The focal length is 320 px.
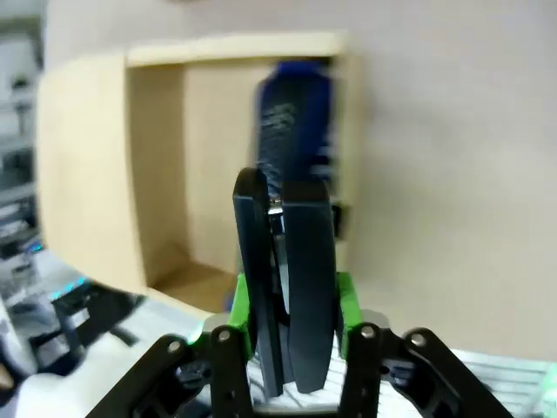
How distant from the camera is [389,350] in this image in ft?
0.325

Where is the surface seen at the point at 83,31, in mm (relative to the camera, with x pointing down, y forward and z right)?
(-268, 342, -283)

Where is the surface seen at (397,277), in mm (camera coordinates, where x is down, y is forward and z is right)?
(59, 283, 114)

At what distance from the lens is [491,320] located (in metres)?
0.255

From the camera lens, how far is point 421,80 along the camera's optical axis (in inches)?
8.85

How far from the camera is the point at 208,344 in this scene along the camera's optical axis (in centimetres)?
10.2

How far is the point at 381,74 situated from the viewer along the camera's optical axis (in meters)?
0.236

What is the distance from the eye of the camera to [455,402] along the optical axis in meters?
0.073

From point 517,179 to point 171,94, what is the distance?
329 mm

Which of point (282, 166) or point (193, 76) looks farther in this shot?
point (193, 76)

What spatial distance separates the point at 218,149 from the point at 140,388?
0.259 m

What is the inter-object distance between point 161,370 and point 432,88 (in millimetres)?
262

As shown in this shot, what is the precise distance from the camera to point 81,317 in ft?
5.217

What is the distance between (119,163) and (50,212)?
172mm

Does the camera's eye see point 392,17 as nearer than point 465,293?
Yes

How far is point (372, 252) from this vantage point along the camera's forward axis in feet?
0.940

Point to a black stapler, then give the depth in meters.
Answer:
(294,126), 0.189 meters
